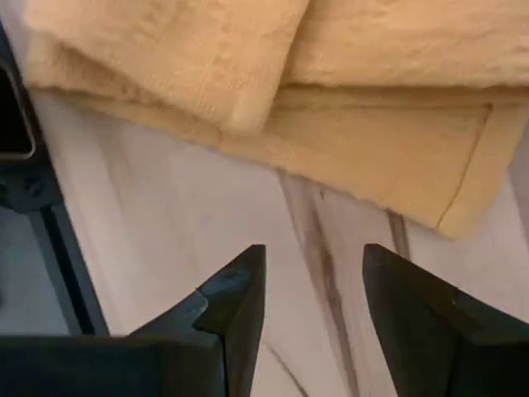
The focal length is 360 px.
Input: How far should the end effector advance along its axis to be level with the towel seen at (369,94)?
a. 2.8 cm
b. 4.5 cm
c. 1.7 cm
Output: b. 4.5 cm
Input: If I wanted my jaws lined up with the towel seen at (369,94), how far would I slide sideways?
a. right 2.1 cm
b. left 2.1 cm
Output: a. right 2.1 cm
